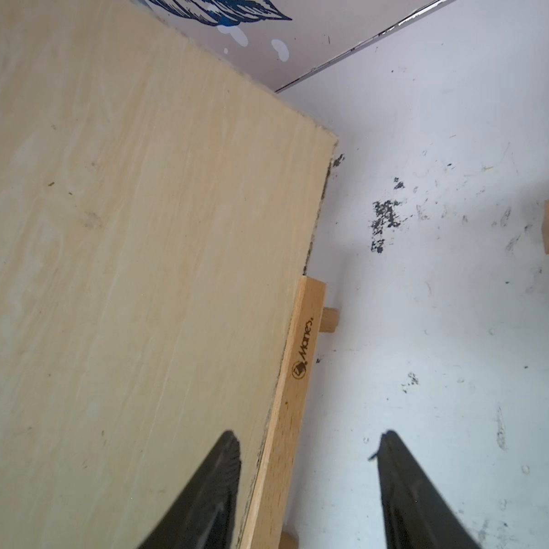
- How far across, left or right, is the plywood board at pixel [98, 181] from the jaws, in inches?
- 4.4 inches left
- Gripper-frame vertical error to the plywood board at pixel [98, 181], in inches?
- 2.2 inches up
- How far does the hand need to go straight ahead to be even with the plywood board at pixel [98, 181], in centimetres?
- 10.0 centimetres
